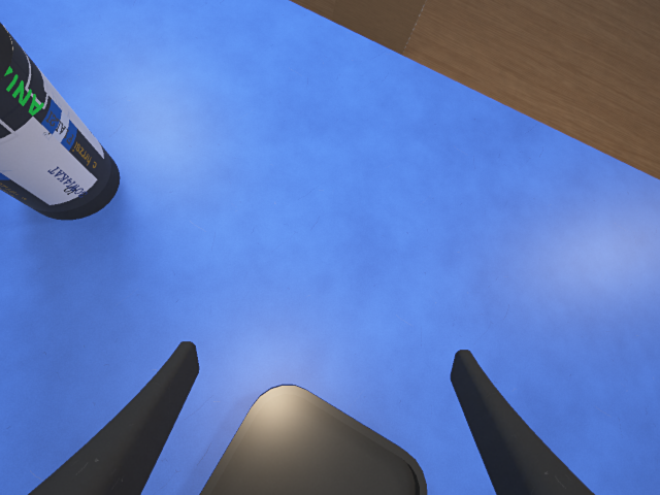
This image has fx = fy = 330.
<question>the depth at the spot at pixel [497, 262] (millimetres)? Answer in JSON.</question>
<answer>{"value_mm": 283}</answer>
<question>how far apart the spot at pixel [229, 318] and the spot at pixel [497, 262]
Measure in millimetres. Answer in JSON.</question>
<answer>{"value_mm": 225}</answer>
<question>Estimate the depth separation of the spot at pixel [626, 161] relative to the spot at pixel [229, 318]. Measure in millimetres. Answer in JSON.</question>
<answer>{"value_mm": 1183}</answer>
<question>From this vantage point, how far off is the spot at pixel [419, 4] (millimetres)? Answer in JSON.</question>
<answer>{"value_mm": 1127}</answer>
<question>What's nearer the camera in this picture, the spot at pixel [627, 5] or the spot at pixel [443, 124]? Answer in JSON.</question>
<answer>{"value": "spot at pixel [443, 124]"}</answer>
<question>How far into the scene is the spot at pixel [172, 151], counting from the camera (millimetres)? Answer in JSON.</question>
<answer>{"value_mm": 263}</answer>
